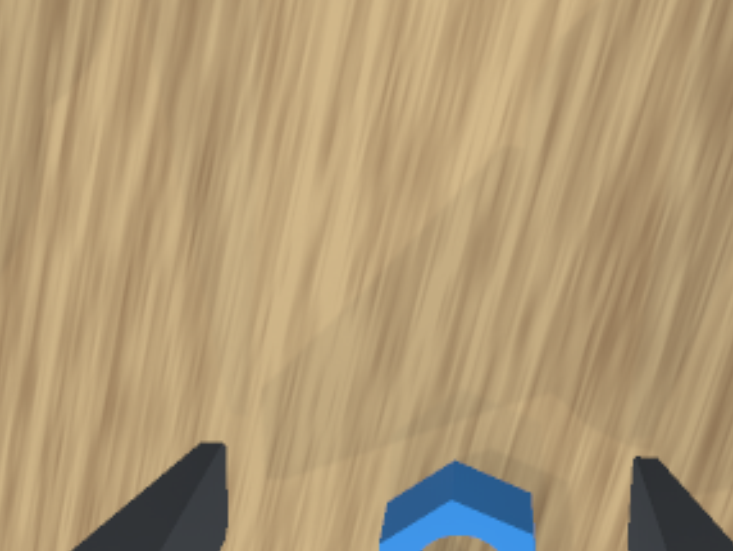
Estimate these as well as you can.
(1) How far away from the viewer does the surface at column 67, row 285 sit (metres)?
Solution: 0.139m
(2) What's the depth of the surface at column 175, row 83 in this frame (metres)?
Solution: 0.129m
(3) Can you tell me whether the surface at column 55, row 472 or the surface at column 467, row 142 is closer to the camera?
Solution: the surface at column 467, row 142
(4) How far off is the surface at column 329, row 160 from whoever took this picture (metres)?
Solution: 0.129m
(5) So how far away from us is the surface at column 121, row 139 in this picture (metres)?
Solution: 0.132m
